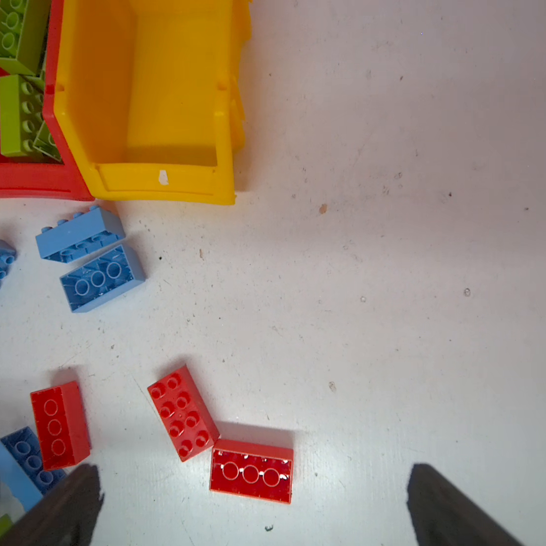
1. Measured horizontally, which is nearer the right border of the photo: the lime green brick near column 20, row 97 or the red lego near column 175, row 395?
The red lego.
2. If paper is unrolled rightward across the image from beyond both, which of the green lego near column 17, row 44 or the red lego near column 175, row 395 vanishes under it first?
The green lego.
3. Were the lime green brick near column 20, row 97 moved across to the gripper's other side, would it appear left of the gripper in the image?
No.
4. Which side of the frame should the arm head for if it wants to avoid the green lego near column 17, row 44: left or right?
Right.
